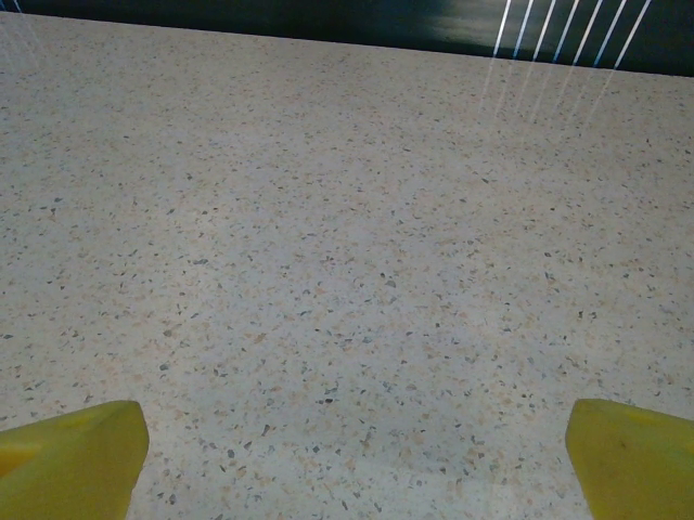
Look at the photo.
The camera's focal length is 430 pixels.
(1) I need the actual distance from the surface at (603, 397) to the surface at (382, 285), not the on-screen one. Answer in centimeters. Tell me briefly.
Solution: Around 11.1 cm.
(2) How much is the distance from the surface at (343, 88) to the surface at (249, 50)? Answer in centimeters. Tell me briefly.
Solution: Looks like 11.0 cm.
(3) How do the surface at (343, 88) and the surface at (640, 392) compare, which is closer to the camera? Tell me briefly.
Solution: The surface at (640, 392) is in front.
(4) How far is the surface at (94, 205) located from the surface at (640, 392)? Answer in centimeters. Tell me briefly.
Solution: Around 30.3 cm, point to point.
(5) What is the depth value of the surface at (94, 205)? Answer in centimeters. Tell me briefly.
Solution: I'd estimate 25.3 cm.
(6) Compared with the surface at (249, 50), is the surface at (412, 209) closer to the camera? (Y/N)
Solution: Y.
